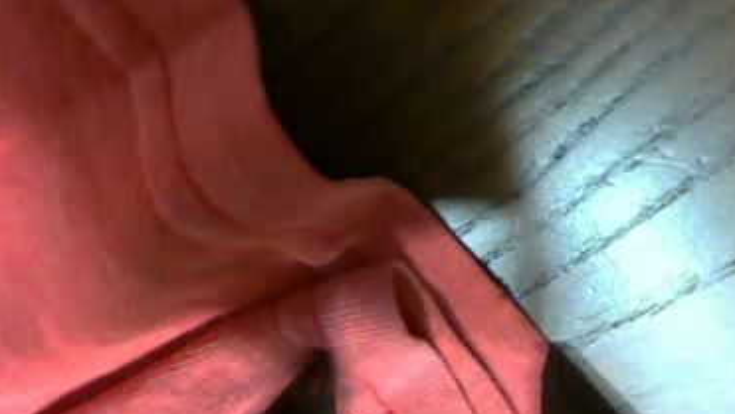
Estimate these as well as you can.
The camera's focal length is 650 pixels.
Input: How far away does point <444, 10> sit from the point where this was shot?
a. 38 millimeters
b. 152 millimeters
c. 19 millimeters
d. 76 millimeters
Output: d. 76 millimeters
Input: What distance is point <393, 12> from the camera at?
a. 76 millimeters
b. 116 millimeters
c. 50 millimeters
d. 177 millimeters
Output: a. 76 millimeters
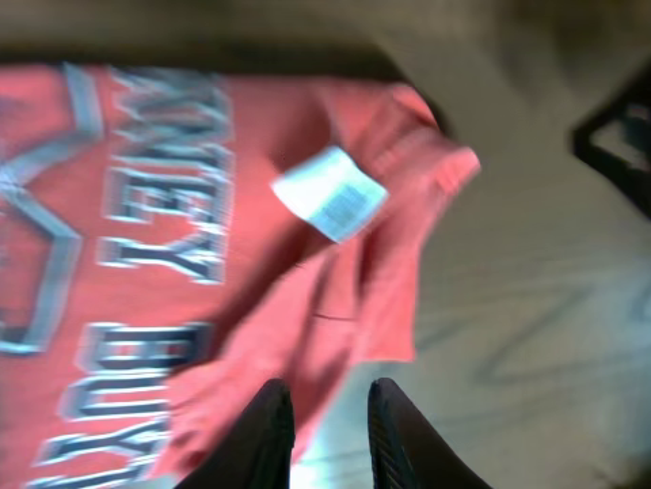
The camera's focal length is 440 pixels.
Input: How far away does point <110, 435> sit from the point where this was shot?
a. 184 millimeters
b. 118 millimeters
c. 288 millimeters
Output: a. 184 millimeters
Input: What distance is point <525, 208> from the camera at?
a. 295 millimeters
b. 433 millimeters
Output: a. 295 millimeters
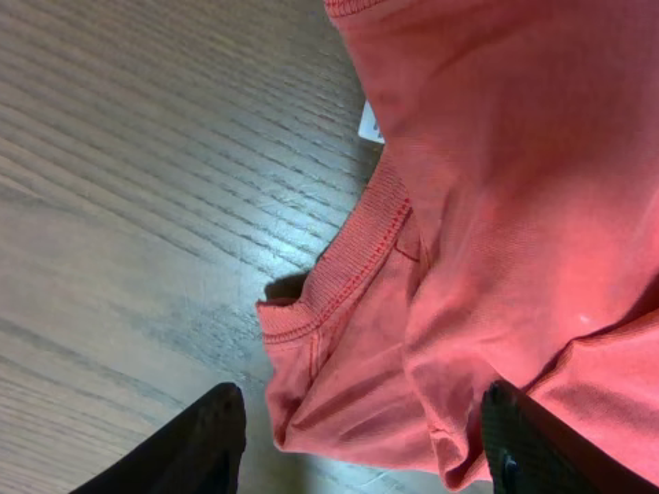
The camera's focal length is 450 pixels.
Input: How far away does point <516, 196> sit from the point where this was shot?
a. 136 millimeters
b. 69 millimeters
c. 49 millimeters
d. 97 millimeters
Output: a. 136 millimeters
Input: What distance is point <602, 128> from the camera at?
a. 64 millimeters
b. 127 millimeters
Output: b. 127 millimeters
